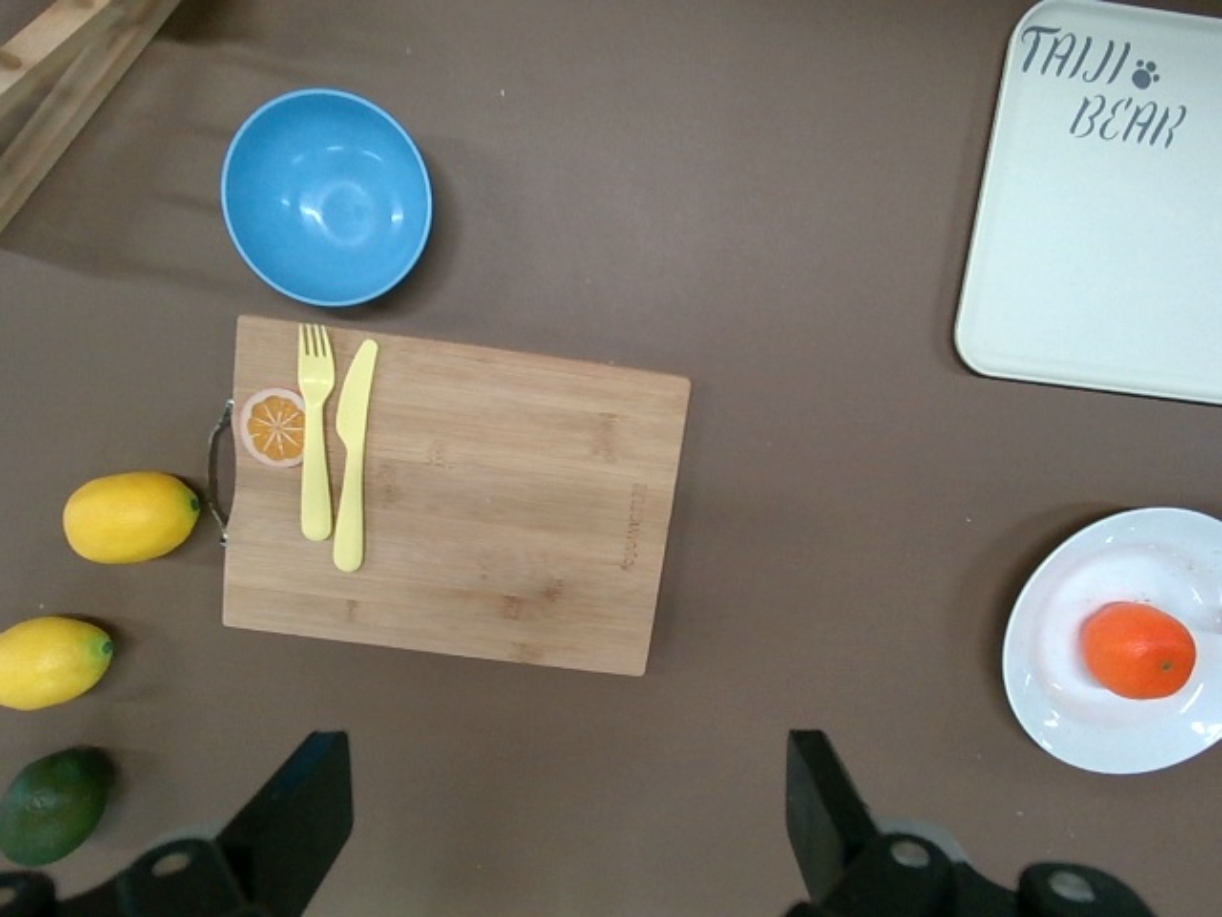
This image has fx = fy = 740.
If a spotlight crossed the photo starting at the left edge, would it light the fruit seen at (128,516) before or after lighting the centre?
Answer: before
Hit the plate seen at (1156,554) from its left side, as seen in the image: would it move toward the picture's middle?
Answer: no
